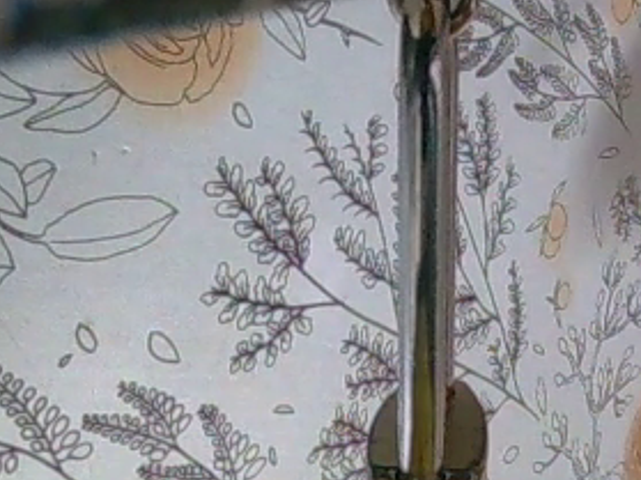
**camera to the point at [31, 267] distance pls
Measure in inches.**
4.6 in.

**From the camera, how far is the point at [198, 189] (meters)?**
0.135 m.

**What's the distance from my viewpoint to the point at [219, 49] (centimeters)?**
13.4 cm.

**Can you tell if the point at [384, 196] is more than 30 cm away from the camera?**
No.

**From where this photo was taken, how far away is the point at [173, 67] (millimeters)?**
129 mm.

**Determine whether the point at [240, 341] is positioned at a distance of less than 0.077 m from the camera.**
No.

